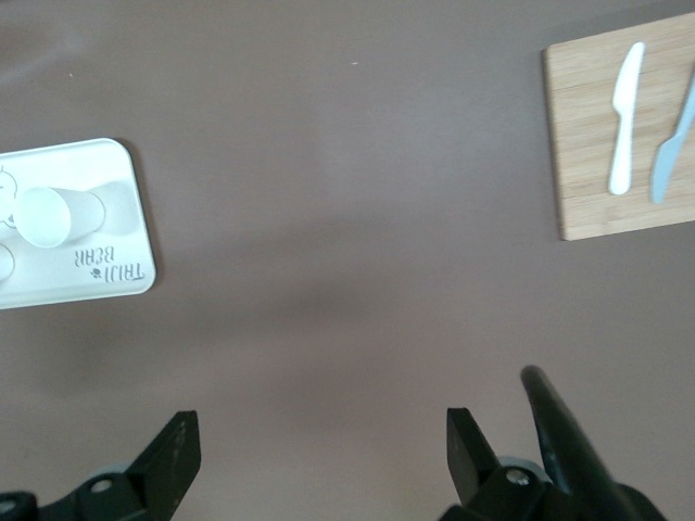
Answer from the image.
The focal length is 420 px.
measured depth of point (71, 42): 55 centimetres
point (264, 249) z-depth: 59 centimetres
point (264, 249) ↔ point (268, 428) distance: 28 centimetres
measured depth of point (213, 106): 55 centimetres
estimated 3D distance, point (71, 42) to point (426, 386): 68 centimetres
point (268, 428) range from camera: 64 centimetres
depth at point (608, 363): 58 centimetres
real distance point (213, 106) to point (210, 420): 46 centimetres
